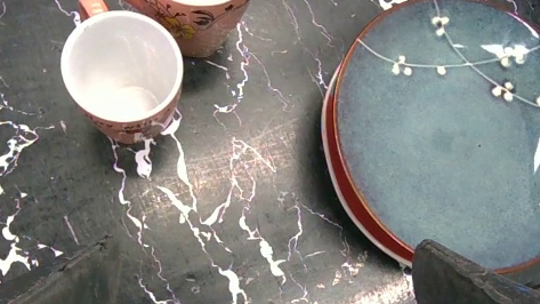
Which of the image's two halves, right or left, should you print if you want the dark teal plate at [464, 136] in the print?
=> right
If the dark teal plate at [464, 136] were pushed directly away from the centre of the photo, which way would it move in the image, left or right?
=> right
